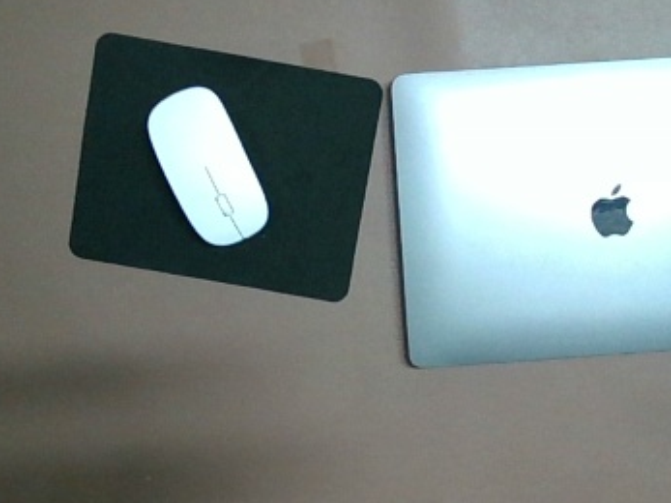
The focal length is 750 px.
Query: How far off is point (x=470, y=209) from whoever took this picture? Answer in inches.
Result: 21.2 inches.
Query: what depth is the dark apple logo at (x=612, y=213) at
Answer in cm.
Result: 53.5 centimetres.
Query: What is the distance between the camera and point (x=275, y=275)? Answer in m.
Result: 0.551 metres.
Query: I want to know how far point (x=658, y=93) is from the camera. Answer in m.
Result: 0.531 metres.
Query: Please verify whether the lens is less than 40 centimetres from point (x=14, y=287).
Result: No.
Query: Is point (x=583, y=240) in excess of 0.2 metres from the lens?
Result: Yes.
